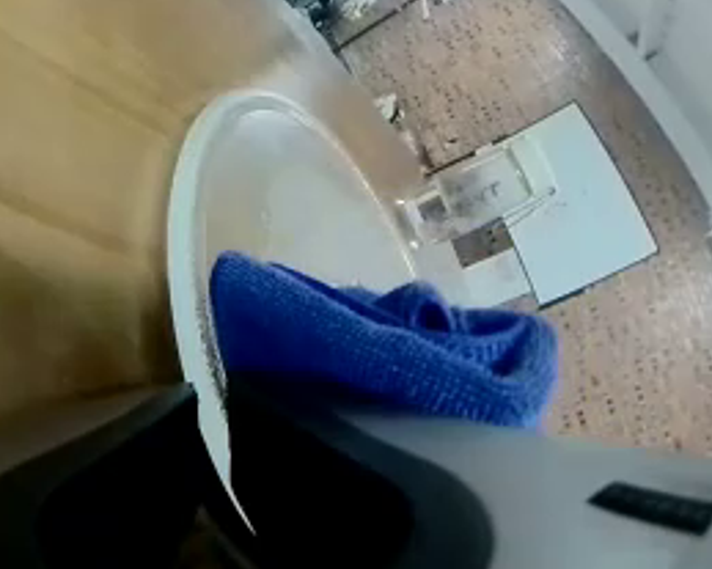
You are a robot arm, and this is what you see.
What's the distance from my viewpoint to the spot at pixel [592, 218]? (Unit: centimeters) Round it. About 318 centimeters.
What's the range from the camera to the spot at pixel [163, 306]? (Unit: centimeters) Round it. About 12 centimeters.
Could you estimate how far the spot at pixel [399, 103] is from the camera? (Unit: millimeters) About 4141 millimeters.
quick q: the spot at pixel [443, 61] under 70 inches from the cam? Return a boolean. False
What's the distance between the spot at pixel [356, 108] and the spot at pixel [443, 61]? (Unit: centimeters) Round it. About 414 centimeters.
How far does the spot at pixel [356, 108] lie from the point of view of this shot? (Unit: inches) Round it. About 19 inches.
